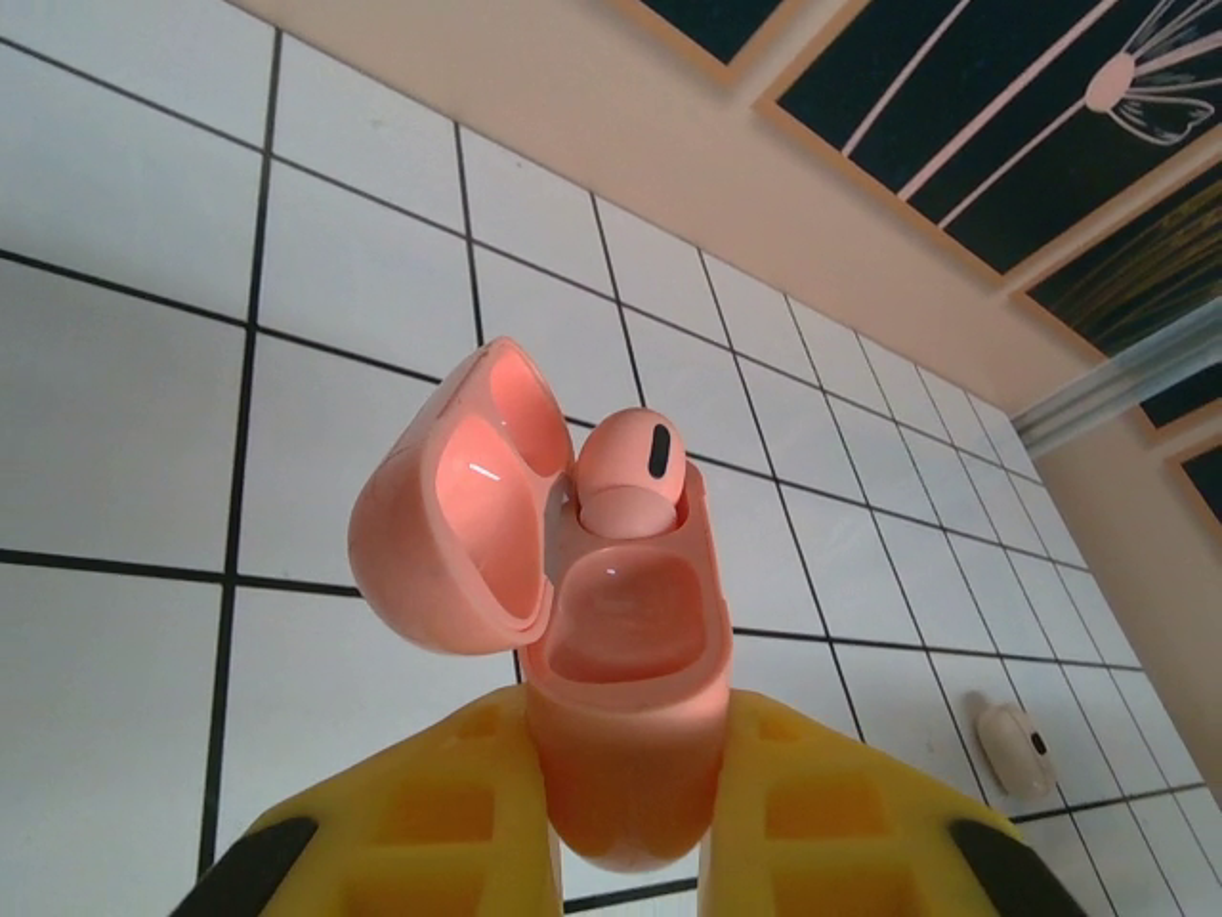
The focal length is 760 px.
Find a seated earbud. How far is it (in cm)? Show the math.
Position in the image: (631, 472)
Endpoints: (575, 473), (684, 473)
Size in pixels = 684 - 575 = 109 px
Actual size ~ 1.5 cm
Depth = focal length * actual size / size in pixels = 760 * 1.5 / 109 = 10.5 cm
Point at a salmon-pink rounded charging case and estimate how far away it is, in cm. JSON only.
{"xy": [472, 449], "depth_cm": 8.1}
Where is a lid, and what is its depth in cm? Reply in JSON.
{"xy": [447, 524], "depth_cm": 6.6}
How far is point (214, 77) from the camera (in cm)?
33.0
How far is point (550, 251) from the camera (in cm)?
42.9
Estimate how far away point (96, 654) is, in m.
0.194
